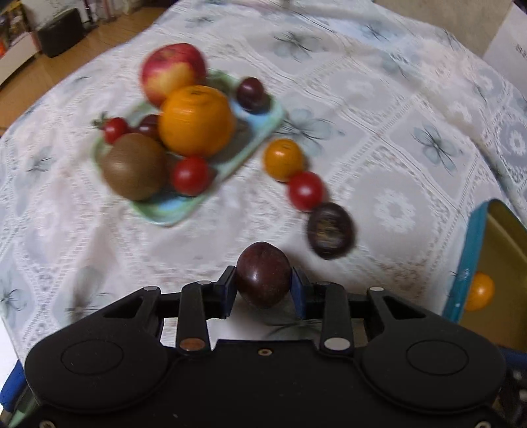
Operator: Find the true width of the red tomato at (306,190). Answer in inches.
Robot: roughly 1.2 in
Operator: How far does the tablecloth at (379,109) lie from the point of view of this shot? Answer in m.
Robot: Around 0.267 m.
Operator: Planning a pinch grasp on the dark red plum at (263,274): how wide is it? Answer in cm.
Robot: Maybe 3.6 cm.
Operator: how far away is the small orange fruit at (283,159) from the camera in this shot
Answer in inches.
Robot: It's roughly 7.8 in from the lens.
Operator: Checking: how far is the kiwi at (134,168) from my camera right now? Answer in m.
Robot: I'd estimate 0.173 m.
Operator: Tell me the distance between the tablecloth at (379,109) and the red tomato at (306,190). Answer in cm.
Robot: Estimated: 17.7 cm.
